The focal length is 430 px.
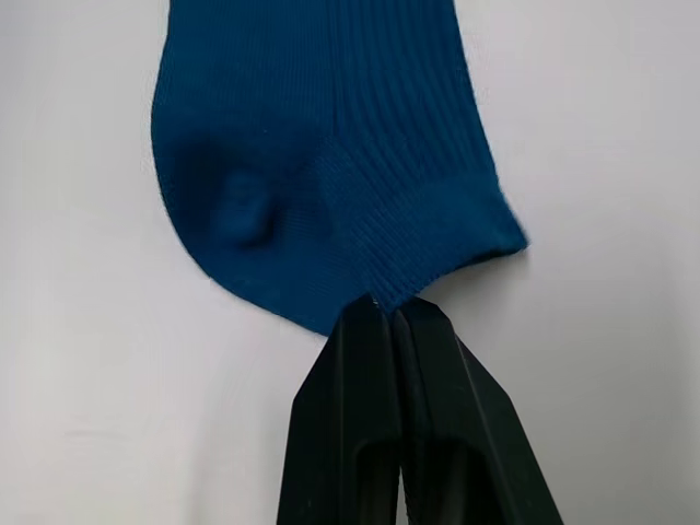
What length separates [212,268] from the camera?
11.2cm

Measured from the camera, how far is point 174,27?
0.420 feet

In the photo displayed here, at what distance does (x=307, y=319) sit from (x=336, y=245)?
0.02m

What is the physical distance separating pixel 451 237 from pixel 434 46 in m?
0.05

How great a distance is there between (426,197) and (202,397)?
0.08 m

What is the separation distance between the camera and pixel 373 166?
0.10 m

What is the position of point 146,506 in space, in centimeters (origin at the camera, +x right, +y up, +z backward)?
(-5.4, -6.4, -11.1)

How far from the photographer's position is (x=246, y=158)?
110mm

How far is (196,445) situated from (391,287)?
0.07m

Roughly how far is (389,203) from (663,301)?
0.07 m

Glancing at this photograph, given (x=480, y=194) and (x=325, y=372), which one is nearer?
(x=325, y=372)

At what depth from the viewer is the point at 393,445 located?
2.29 inches

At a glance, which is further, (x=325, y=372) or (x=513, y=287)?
(x=513, y=287)

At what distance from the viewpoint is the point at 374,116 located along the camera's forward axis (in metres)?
0.11

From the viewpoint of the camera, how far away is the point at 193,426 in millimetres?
113

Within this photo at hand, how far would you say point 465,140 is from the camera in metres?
0.10

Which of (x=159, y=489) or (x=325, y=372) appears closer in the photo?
(x=325, y=372)

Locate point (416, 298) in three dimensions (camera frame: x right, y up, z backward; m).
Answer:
(0.013, -0.007, -0.084)

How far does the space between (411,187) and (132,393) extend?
0.09m

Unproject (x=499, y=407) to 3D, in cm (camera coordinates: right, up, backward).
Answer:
(2.2, -2.1, -6.3)

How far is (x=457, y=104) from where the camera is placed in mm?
105
